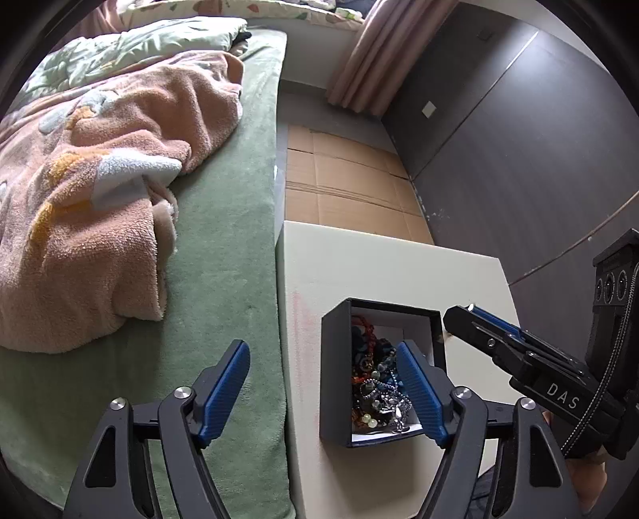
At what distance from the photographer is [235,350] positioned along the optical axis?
104 millimetres

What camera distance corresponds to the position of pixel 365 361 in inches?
8.05

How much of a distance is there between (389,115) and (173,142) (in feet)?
5.37

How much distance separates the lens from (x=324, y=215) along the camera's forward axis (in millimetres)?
894

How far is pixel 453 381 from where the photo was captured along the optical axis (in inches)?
10.18

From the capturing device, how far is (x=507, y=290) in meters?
0.38

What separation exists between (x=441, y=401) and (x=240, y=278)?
0.20m

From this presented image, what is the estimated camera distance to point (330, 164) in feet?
3.43

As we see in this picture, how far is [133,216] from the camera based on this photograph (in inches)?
5.60

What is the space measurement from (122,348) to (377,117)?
1.90m

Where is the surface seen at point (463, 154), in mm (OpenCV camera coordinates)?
(626, -541, 850)

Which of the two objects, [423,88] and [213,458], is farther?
[423,88]

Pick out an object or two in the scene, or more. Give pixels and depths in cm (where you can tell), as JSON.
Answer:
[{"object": "pink blanket", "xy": [100, 180]}, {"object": "green sheet", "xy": [224, 240], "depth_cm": 23.5}, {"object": "grey wall", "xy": [519, 140]}, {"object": "black open box", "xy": [334, 379], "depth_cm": 18.3}, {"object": "white table", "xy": [380, 272], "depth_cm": 28.9}]

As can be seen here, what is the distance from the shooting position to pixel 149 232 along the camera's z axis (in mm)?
150

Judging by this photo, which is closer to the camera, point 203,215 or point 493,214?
point 203,215

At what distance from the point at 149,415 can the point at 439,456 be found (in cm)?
29.5

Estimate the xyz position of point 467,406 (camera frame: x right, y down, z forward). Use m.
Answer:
(0.049, 0.043, 0.064)
